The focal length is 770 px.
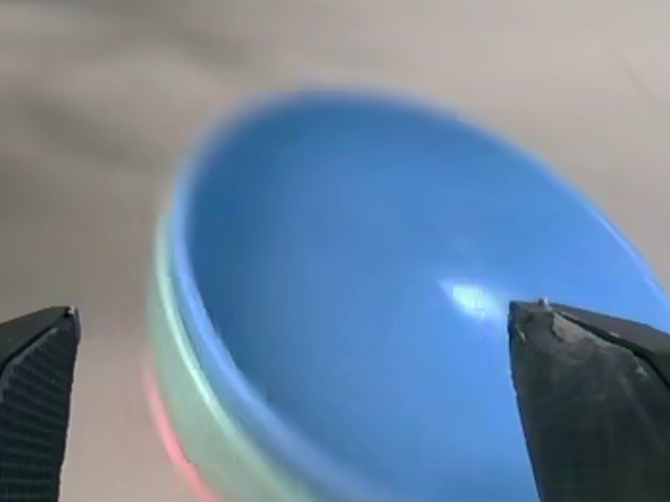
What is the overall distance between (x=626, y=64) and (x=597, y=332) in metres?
0.396

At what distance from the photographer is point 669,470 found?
0.238 feet

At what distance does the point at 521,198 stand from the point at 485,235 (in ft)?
0.050

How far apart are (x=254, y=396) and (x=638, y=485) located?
93mm

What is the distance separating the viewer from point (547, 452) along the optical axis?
0.095 metres

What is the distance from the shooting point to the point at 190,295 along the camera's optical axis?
0.540ft

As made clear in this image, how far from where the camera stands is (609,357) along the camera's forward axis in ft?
0.274

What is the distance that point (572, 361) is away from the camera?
0.090 m

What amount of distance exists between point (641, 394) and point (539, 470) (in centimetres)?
2.5

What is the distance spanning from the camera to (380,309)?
9.29 inches

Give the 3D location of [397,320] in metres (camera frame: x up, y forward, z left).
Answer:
(-0.021, 0.235, -0.018)

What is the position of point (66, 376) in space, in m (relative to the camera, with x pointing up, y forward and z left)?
(-0.016, 0.093, 0.034)

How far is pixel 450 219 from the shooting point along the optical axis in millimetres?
245

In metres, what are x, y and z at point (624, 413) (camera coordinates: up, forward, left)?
(-0.016, 0.079, -0.028)

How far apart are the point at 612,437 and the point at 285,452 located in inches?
3.33

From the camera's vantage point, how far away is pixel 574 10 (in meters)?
0.479

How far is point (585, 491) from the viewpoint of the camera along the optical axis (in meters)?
0.086
